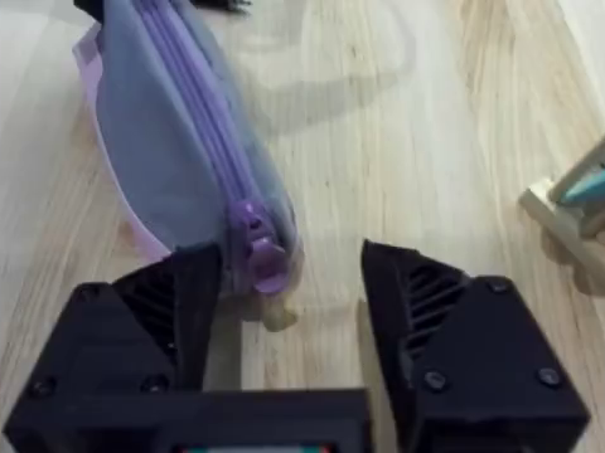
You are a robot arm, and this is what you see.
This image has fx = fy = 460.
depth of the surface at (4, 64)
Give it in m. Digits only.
0.326
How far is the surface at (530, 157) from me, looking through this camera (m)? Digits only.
0.310
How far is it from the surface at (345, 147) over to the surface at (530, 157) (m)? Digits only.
0.122
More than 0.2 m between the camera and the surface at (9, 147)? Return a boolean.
True
